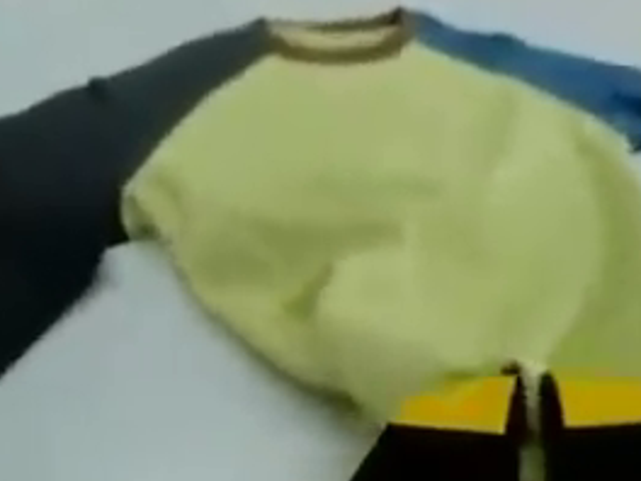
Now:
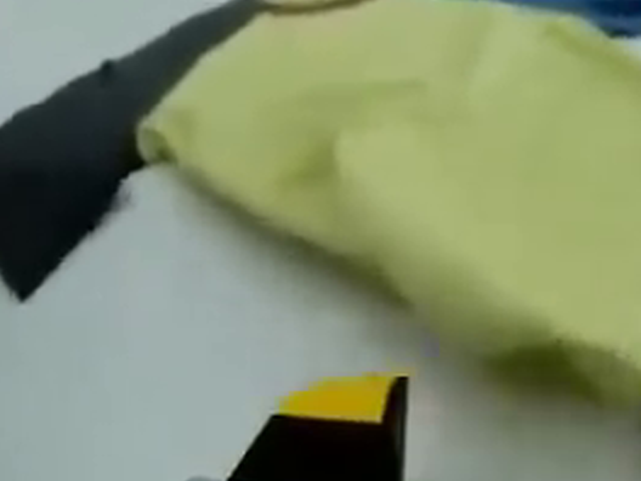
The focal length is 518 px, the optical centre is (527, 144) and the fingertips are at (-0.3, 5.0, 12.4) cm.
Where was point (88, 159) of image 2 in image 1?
[69, 213]
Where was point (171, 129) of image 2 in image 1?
[157, 199]
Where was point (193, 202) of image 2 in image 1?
[176, 299]
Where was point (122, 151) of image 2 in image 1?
[107, 212]
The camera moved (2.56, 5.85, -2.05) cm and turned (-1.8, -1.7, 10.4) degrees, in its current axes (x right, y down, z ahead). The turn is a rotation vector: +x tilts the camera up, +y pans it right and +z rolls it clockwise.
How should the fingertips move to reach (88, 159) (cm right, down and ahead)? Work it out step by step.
In image 1: (69, 213)
Lens distortion: too large to triangulate
Depth by eye ≈ 20.0 cm
Right of the camera ≈ -23.2 cm
Down from the camera ≈ 0.8 cm
From the fingertips = (right, down, depth) - fingertips = (-23.2, 0.8, 20.0) - (-0.3, 5.0, 12.4) = (-22.9, -4.2, 7.6) cm
If I closed now, would that point be between the fingertips? no
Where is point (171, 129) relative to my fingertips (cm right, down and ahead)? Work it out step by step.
In image 1: (157, 199)
Lens distortion: too large to triangulate
Depth by eye ≈ 22.8 cm
Right of the camera ≈ -19.0 cm
Down from the camera ≈ -0.8 cm
From the fingertips = (right, down, depth) - fingertips = (-19.0, -0.8, 22.8) - (-0.3, 5.0, 12.4) = (-18.7, -5.8, 10.4) cm
If I closed now, would that point be between the fingertips? no
